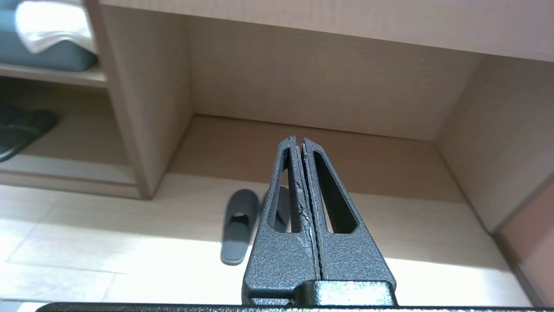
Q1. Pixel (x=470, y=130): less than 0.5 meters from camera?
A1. No

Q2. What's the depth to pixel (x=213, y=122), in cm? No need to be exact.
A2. Approx. 127 centimeters

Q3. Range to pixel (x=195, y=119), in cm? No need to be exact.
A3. Approx. 128 centimeters

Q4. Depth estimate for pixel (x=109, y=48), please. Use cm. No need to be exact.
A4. Approx. 60 centimeters

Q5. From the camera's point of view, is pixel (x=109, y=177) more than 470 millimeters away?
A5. Yes

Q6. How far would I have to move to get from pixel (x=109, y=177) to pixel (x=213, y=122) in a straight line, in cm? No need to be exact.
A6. Approx. 50 centimeters

